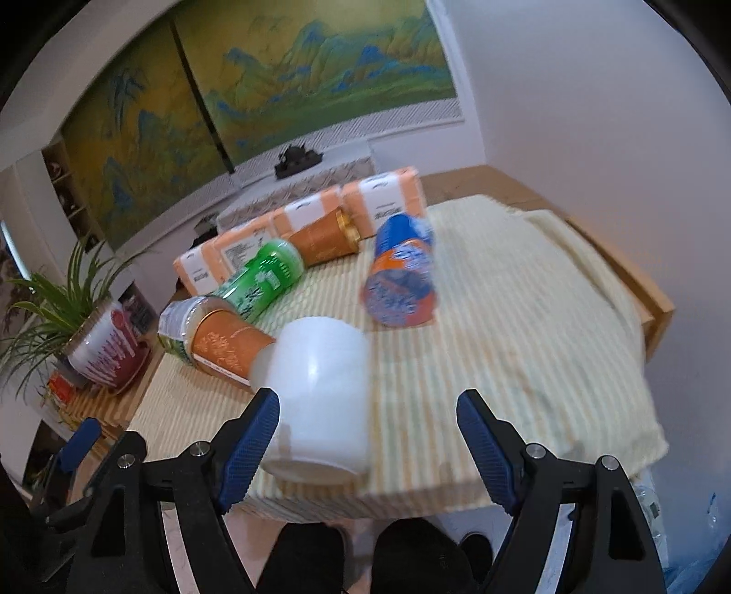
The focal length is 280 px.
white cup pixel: x=320, y=397
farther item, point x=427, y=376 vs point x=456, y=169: point x=456, y=169
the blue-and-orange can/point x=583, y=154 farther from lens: point x=583, y=154
